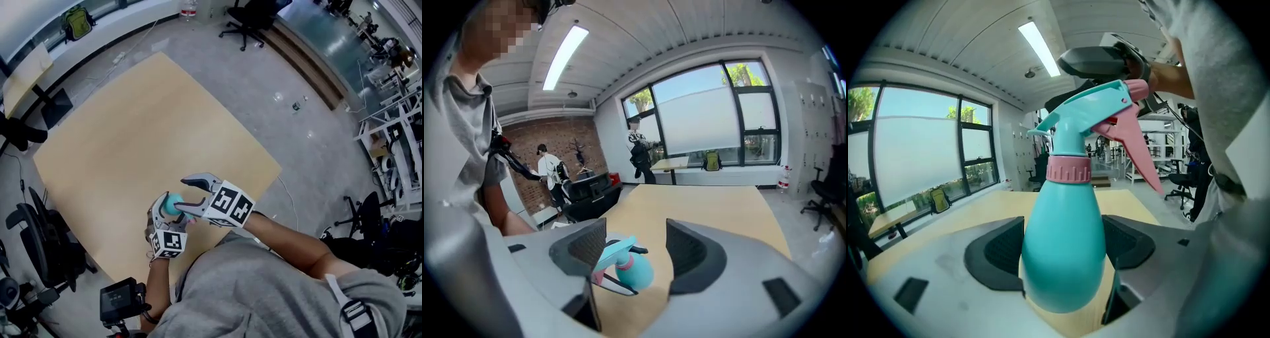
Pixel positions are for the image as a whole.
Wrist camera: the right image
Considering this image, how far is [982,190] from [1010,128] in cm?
168.1

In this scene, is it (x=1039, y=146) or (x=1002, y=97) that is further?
(x=1039, y=146)

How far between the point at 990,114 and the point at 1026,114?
4.884 ft

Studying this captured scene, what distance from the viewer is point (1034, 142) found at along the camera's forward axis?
3824 mm

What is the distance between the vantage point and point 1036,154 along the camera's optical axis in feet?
12.931

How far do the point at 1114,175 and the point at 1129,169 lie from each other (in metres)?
0.543

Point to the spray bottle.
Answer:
(1063,212)

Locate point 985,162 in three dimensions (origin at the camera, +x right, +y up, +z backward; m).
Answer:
(-1.999, 0.183, -2.242)

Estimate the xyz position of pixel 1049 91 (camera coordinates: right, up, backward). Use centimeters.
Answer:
(-36.3, 245.7, -261.8)

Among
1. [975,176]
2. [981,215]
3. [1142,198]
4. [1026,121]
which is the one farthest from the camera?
[1026,121]

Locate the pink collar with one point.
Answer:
[1069, 171]

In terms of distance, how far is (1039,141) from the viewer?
3.954 metres

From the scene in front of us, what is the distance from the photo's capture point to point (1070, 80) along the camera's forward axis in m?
2.193

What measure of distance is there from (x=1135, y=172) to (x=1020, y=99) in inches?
168.92

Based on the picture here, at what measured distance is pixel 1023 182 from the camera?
8.607 feet

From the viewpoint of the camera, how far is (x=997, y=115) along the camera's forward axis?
7.480ft

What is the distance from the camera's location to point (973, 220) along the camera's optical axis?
353 millimetres

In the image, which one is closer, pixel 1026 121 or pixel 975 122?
pixel 975 122

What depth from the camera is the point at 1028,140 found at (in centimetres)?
297.6
